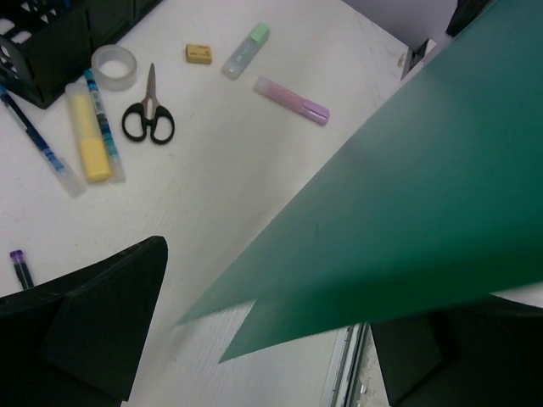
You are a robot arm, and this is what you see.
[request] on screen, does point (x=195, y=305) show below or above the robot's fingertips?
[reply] below
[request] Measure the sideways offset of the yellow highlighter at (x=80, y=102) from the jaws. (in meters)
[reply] left: 0.203 metres
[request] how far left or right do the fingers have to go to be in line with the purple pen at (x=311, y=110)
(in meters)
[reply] right: 0.060 metres
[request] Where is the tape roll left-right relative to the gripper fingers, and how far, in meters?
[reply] left: 0.188 metres
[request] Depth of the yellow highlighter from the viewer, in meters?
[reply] 0.353 metres
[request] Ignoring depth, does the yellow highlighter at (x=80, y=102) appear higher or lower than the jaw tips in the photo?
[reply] higher
